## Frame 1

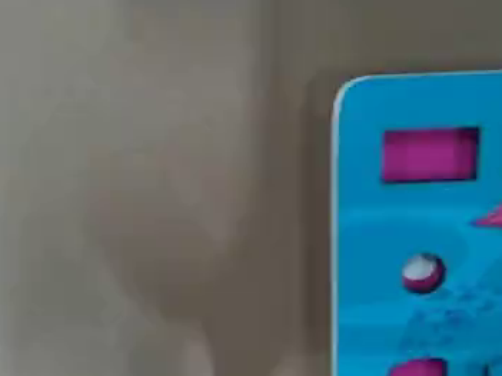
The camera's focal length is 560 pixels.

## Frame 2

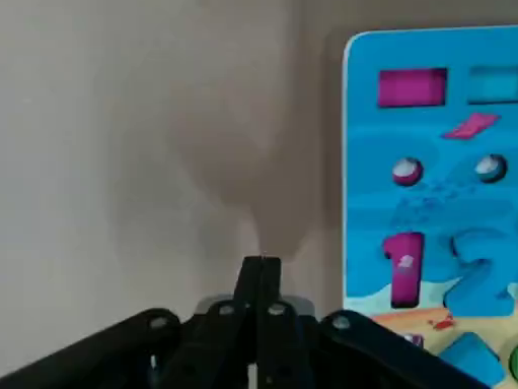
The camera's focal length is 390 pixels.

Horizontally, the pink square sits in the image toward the right.
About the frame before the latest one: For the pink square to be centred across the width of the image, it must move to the left.
